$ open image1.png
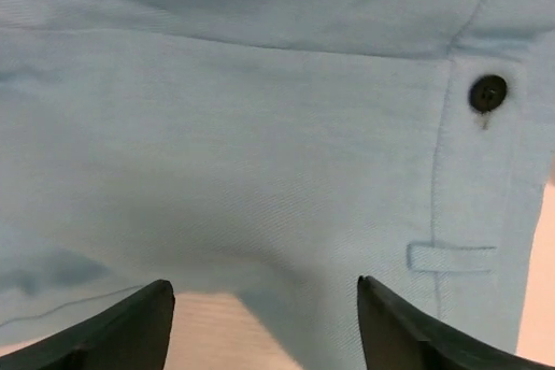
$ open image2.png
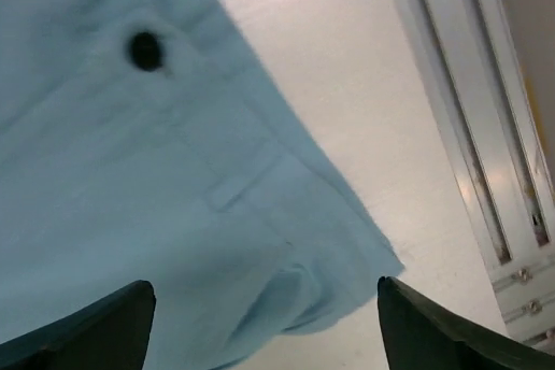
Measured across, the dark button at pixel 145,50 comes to 17mm.
